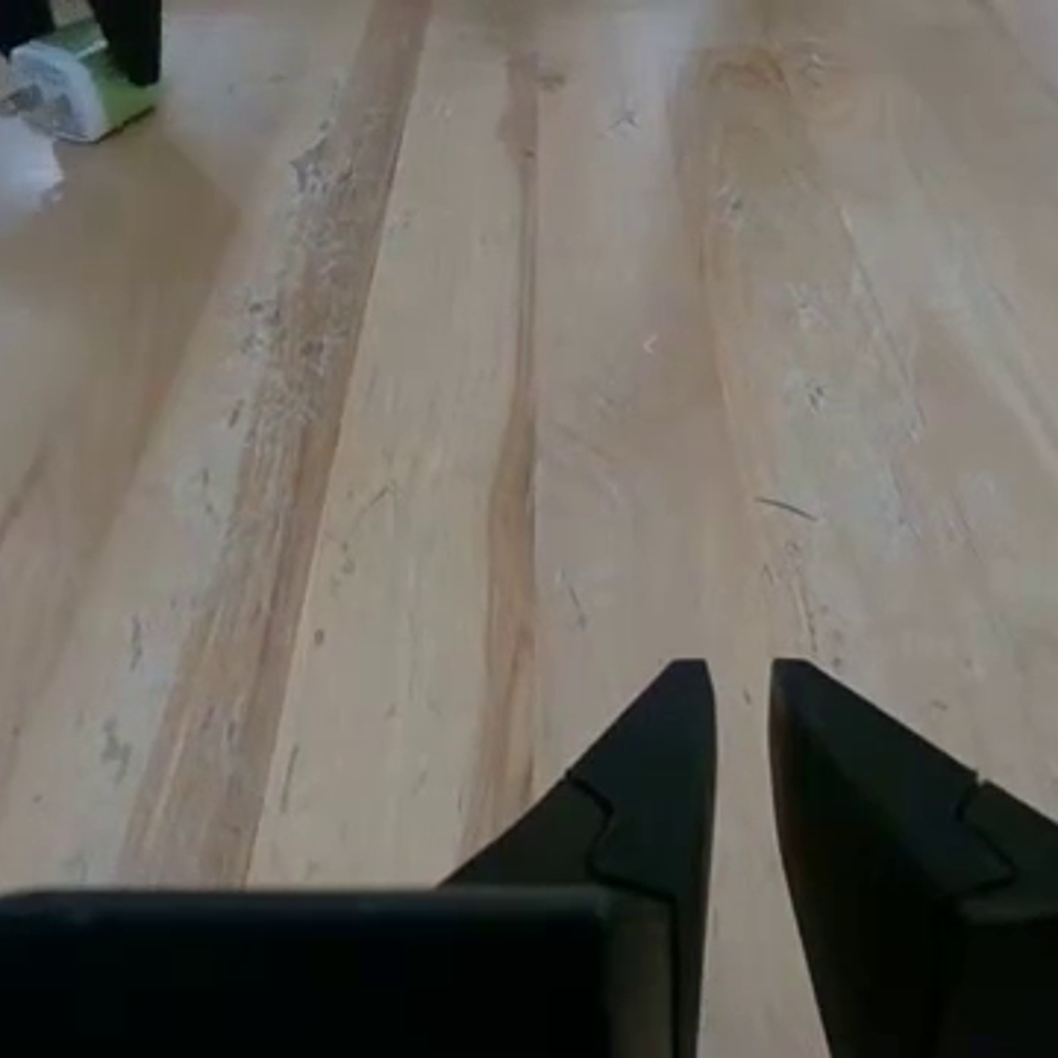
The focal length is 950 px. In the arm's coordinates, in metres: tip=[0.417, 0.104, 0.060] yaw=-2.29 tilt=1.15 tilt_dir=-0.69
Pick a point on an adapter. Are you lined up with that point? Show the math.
Adapter: at (83, 83)
Spot straight below the gripper: (734, 921)
Offset right in the image ≈ -0.204 m
Offset up in the image ≈ 0.272 m
Image right, in the arm's axes = (cos(yaw), sin(yaw)) = (cos(-2.29), sin(-2.29)) = (-0.659, -0.752)
Image up, in the arm's axes = (-sin(yaw), cos(yaw)) = (0.752, -0.659)
Move = offset right × image right + offset up × image up = -0.204 × (-0.659, -0.752) + 0.272 × (0.752, -0.659) = (0.339, -0.026) m
Target = tip + move = (0.417, 0.104) + (0.339, -0.026) = (0.756, 0.078) m
Distance to move = √(0.339² + (-0.026)²) = 0.340 m
Lined up (within 0.02 m)? 0.340 ≥ 0.02, so no
